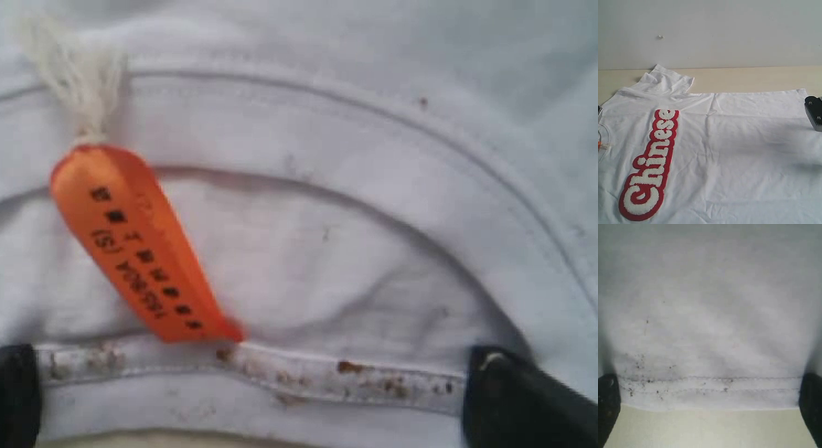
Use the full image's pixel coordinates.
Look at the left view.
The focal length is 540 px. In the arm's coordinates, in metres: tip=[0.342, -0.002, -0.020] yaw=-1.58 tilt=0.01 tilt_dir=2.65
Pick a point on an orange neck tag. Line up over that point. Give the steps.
Orange neck tag: pixel (142, 249)
Where the gripper would land: (257, 385)
Gap right in the image ≈ -0.021 m
Gap up in the image ≈ 0.035 m
Image right, in the arm's axes = (cos(yaw), sin(yaw)) = (cos(-1.58), sin(-1.58)) = (-0.009, -1.000)
Image up, in the arm's axes = (-sin(yaw), cos(yaw)) = (1.000, -0.009)
Move = gap right × image right + gap up × image up = -0.021 × (-0.009, -1.000) + 0.035 × (1.000, -0.009) = (0.035, 0.021) m
Target = tip + move = (0.342, -0.002) + (0.035, 0.021) = (0.377, 0.019) m
Distance to move = √(0.035² + 0.021²) = 0.041 m
Lined up to begin with (within 0.02 m)? 0.041 ≥ 0.02, so no
